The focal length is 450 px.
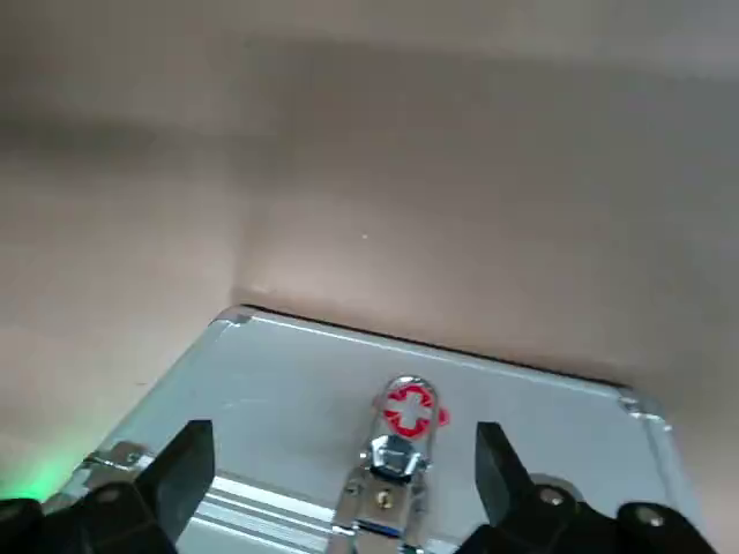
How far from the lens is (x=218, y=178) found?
0.772ft

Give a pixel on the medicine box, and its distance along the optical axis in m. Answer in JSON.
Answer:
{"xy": [290, 382], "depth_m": 0.220}

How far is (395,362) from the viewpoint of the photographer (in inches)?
9.36

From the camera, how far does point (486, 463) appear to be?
0.123 metres

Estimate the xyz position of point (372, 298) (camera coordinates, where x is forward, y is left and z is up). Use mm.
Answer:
(250, -1, -8)

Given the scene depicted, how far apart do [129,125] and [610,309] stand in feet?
0.859

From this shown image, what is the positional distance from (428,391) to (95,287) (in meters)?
0.237

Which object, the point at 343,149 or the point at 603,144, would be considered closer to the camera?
the point at 603,144

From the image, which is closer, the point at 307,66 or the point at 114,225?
the point at 307,66

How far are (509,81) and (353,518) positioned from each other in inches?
6.99

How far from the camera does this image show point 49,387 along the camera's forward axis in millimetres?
378

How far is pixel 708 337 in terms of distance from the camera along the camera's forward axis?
0.214 m

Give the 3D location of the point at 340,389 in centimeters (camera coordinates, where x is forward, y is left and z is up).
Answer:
(21.9, 1.5, -5.2)

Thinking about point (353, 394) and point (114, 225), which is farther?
point (114, 225)

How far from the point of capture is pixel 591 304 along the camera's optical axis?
22.0cm

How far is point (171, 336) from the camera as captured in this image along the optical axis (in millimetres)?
306

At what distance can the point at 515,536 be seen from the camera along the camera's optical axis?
0.077 meters

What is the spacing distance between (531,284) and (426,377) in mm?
71

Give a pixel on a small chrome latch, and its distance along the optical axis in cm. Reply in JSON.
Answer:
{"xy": [393, 463], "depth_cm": 17.4}
